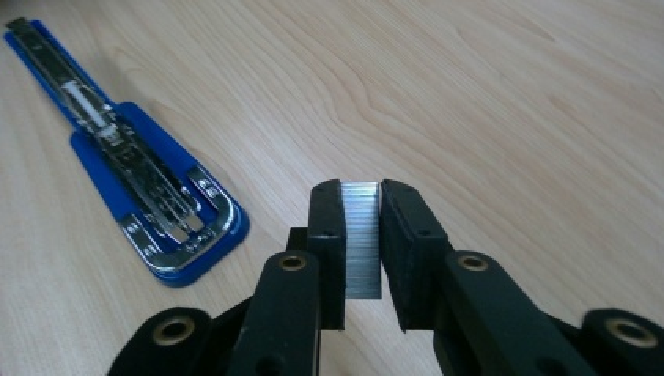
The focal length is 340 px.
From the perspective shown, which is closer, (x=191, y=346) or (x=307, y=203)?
(x=191, y=346)

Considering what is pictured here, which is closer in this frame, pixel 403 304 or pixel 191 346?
pixel 191 346

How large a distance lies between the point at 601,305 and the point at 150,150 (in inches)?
10.02

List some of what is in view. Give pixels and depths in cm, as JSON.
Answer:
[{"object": "blue stapler", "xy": [147, 197], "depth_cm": 18.4}, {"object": "table", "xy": [509, 93], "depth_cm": 24.1}]

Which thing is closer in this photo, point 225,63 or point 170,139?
point 170,139

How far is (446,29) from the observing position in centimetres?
27.6

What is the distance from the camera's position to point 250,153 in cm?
22.2

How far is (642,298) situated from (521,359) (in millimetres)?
185

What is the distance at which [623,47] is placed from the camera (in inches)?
10.25

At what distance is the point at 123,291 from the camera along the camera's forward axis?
181mm

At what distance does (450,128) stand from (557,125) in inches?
2.82

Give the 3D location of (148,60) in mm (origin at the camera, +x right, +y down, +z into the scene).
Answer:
(-144, -101, 267)

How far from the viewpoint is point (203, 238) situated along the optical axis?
0.179m

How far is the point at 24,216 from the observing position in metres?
0.204

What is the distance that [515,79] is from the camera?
0.813ft

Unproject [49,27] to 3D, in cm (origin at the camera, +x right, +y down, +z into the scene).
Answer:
(-24.2, -13.7, 29.0)

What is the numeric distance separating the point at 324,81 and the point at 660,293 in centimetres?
23.1

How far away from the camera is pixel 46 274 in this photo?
0.186 meters
